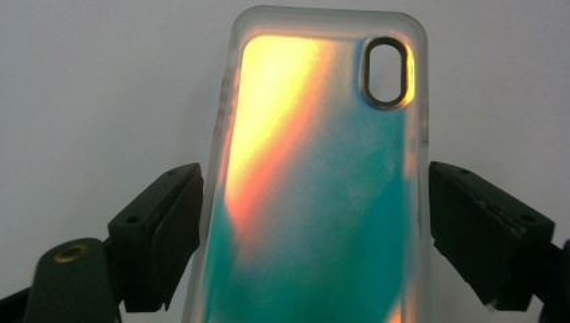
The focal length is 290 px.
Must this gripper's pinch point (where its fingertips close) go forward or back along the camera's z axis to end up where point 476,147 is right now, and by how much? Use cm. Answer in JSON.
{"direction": "forward", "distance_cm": 2.6}

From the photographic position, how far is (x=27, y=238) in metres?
0.130

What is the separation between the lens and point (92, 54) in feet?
0.559

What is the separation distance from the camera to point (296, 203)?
8.6 centimetres

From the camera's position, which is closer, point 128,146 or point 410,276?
point 410,276

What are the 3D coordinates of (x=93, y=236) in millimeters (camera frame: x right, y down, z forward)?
(-86, 33, 130)

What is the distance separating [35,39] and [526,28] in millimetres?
292

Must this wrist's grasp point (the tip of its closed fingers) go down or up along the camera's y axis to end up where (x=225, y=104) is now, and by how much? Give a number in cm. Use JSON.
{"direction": "up", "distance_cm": 2.6}

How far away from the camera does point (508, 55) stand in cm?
16.1

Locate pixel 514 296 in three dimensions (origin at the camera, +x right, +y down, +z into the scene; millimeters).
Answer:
(51, 30, 65)

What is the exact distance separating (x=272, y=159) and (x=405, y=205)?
0.136ft

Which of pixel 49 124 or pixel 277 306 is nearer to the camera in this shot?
pixel 277 306

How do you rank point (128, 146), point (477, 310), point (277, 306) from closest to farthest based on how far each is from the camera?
point (277, 306) < point (477, 310) < point (128, 146)

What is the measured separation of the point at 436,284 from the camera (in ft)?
0.385

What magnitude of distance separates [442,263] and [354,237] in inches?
2.29

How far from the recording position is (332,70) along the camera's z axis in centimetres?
9.6

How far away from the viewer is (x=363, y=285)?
79 mm

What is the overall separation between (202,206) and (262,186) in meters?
0.020

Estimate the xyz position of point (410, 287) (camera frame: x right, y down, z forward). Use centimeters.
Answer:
(3.4, 3.4, 7.9)

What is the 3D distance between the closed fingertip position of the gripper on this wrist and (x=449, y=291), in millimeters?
72

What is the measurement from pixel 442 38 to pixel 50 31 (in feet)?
0.774

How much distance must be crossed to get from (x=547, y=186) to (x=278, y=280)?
133 millimetres

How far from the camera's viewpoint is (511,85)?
15.4cm

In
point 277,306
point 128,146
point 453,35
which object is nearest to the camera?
point 277,306

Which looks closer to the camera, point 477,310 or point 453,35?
point 477,310

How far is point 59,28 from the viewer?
179mm

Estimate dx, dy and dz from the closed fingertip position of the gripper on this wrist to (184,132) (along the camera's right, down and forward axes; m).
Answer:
(-0.061, -0.022, 0.035)
